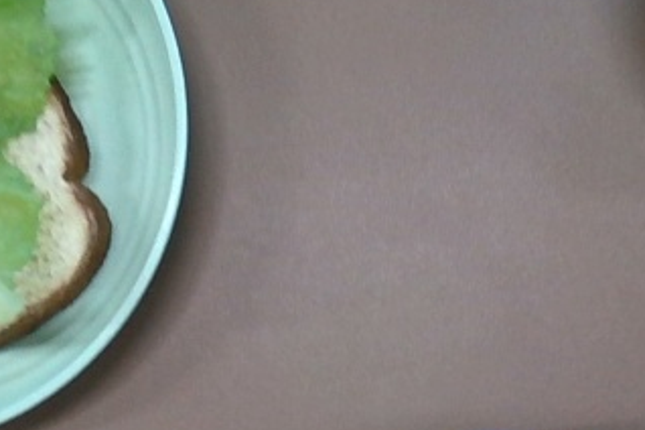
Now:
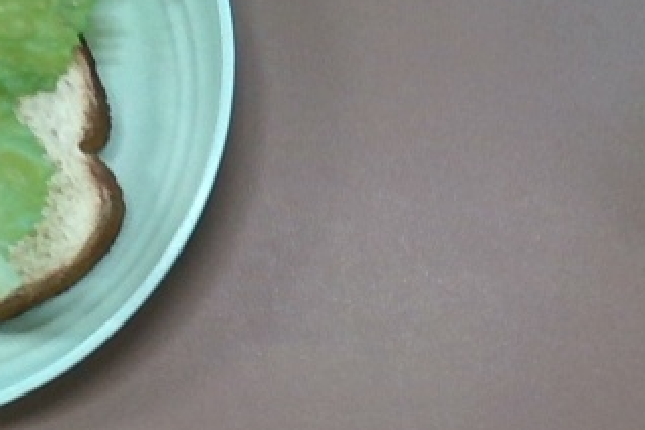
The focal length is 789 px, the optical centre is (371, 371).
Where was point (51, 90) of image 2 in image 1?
[32, 130]
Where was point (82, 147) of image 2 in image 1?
[65, 177]
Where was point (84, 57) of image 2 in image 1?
[56, 97]
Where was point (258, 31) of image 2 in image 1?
[209, 48]
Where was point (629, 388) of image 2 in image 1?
[580, 330]
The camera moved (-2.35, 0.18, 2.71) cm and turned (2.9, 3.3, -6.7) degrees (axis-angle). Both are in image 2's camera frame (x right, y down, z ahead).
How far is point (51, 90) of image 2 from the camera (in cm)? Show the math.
In image 1: (32, 130)
Lens distortion: small
Without the rotation = (32, 130) rotated by (-2.9, -3.3, 6.7) degrees = (11, 127)
Parallax in x = 11 - 51 = -40 px
Pixels from centre = 11 - 371 = -360 px
Depth = (focal length × move right - pixels from centre × move ahead) / parallax = (789 × (-2.35) - (-360) × 2.71) / (-40) = (-1854.15 - (-975.6)) / (-40) = -878.55 / (-40) = 22.0 cm
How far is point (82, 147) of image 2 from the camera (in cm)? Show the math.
In image 1: (65, 177)
Lens distortion: small
Without the rotation = (65, 177) rotated by (-2.9, -3.3, 6.7) degrees = (39, 178)
Parallax in x = 39 - 82 = -43 px
Pixels from centre = 39 - 371 = -332 px
Depth = (focal length × move right - pixels from centre × move ahead) / parallax = (789 × (-2.35) - (-332) × 2.71) / (-43) = (-1854.15 - (-899.72)) / (-43) = -954.43 / (-43) = 22.2 cm
